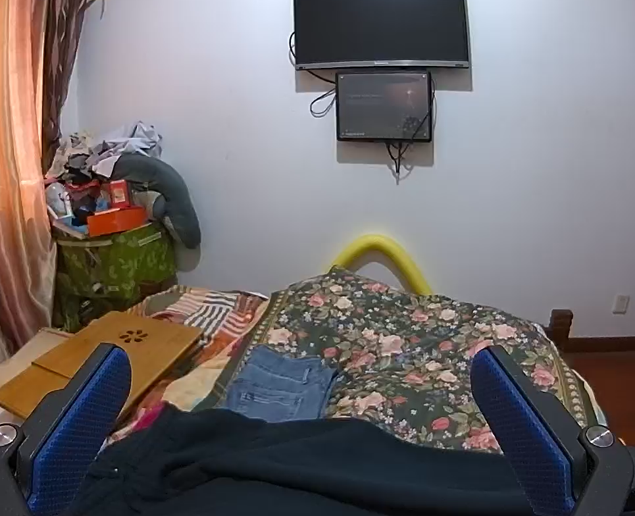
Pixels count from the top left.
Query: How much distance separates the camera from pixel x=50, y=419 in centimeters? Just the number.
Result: 7
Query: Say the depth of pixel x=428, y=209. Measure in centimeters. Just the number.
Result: 170
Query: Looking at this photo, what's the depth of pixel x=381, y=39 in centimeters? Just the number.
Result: 147
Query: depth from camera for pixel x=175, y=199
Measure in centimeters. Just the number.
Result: 180
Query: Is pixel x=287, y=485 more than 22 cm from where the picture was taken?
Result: yes
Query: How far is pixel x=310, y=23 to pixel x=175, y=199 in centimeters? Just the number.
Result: 100
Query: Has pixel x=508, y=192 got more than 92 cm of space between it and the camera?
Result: yes
